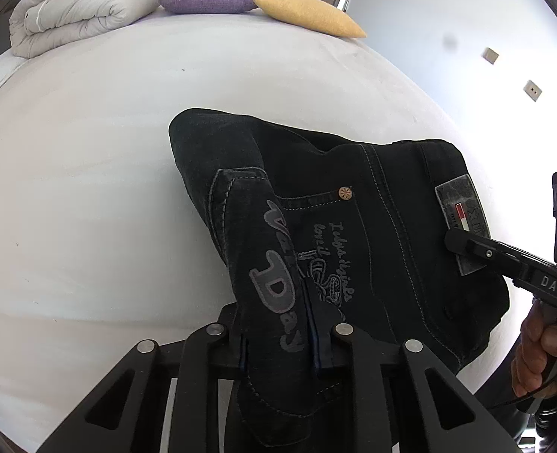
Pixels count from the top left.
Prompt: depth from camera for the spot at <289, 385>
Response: 6.9 cm, roughly.

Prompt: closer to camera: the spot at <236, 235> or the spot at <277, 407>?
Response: Looks like the spot at <277, 407>.

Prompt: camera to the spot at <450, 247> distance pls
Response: It's roughly 17.3 cm from the lens.

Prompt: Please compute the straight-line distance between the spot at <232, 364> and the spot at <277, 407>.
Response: 2.5 cm

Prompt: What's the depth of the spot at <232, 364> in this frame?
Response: Depth: 6.5 cm.

